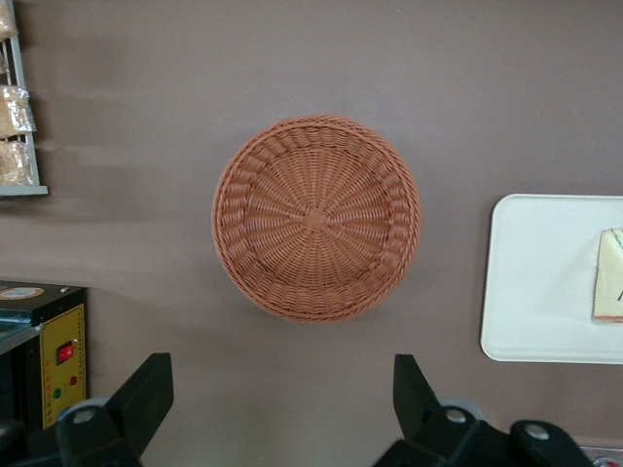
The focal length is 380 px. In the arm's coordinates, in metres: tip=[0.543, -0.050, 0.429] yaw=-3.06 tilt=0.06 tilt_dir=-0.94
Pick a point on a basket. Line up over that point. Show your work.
Basket: pixel (316, 214)
Going straight down, the gripper lands at: (313, 241)
Gap right in the picture ≈ 0.004 m
Gap up in the picture ≈ 0.042 m
Picture right, in the arm's axes = (cos(yaw), sin(yaw)) = (cos(-3.06), sin(-3.06)) = (-0.997, -0.082)
Picture up, in the arm's axes = (-sin(yaw), cos(yaw)) = (0.082, -0.997)
Move = gap right × picture right + gap up × picture up = 0.004 × (-0.997, -0.082) + 0.042 × (0.082, -0.997) = (-0.001, -0.042) m
Target = tip + move = (0.543, -0.050) + (-0.001, -0.042) = (0.542, -0.092) m
Distance to move = √((-0.001)² + (-0.042)²) = 0.042 m
Lined up already (within 0.02 m)? 0.042 ≥ 0.02, so no
